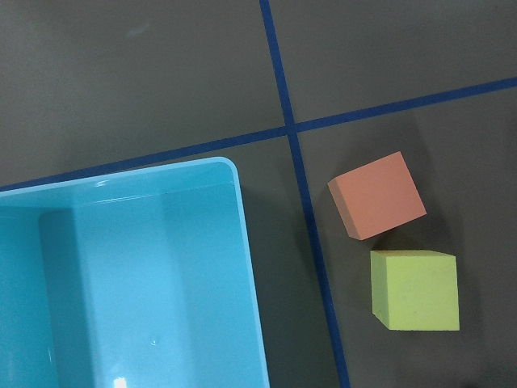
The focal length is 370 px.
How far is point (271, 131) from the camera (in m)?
0.40
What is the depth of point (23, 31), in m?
0.42
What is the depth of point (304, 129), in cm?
40.1
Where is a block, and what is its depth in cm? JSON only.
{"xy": [376, 197], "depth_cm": 33.7}
